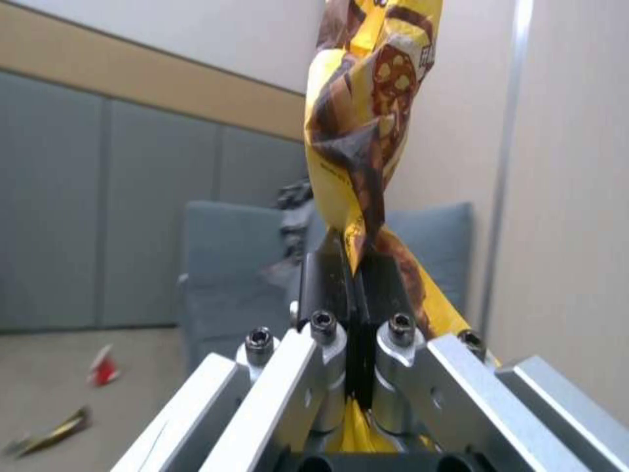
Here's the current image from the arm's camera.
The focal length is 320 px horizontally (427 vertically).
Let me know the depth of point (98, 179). 1.61 meters
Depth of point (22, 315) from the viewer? 1.56 meters
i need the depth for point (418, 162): 1.23 meters
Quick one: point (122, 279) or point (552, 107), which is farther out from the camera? point (122, 279)
